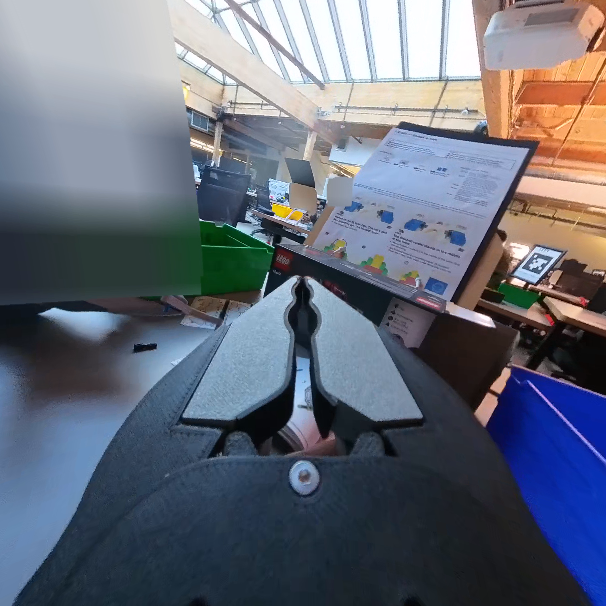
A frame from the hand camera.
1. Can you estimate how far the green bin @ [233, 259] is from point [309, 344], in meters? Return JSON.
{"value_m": 0.221}
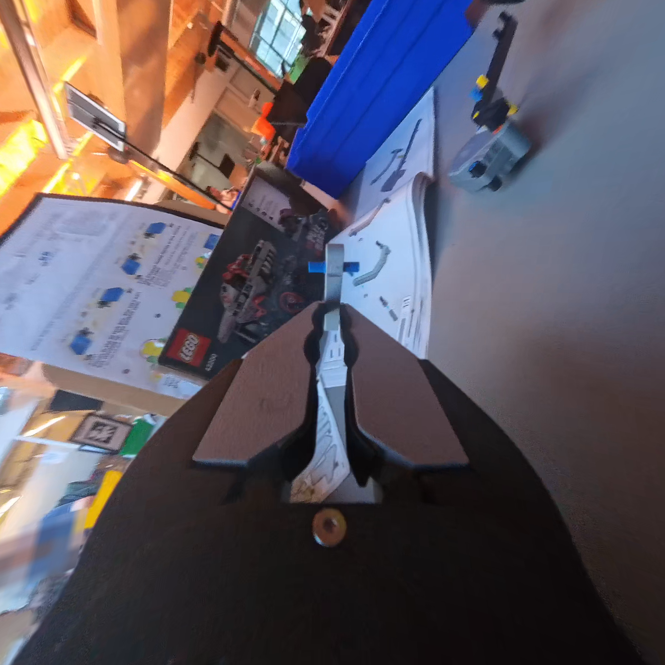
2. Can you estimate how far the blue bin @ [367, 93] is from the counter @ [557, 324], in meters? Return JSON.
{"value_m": 0.409}
